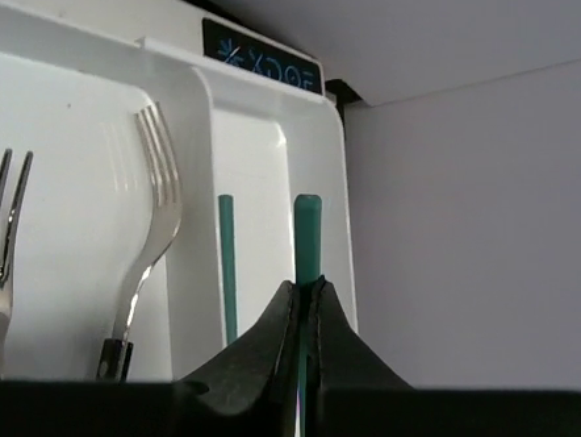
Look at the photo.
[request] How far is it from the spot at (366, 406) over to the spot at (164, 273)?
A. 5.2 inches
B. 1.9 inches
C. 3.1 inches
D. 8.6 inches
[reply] D
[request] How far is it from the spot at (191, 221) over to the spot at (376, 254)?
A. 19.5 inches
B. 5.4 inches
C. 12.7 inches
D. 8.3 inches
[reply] D
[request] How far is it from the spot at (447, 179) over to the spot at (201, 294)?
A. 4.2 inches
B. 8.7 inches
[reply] B
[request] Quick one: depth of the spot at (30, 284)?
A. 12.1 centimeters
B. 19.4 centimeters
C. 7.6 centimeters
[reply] B
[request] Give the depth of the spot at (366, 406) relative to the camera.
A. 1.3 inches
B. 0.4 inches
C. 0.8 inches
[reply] A
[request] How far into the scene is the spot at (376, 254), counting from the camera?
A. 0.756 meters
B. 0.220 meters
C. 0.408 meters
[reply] C
